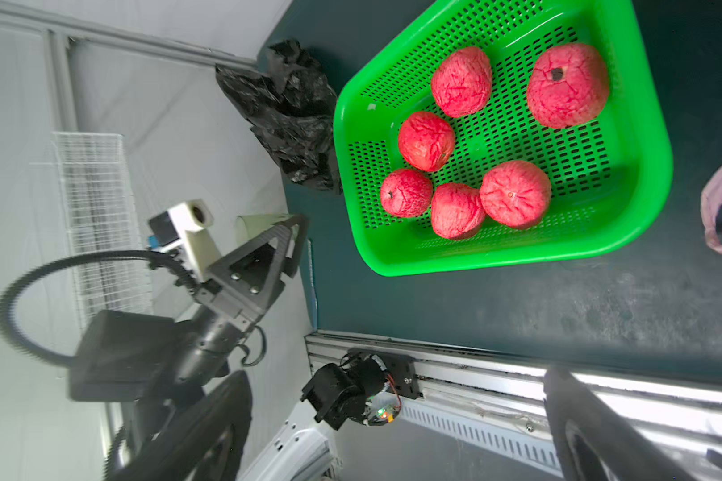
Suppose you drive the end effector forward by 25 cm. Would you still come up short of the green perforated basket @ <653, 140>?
no
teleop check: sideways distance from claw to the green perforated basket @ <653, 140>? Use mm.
Maybe 187 mm right.
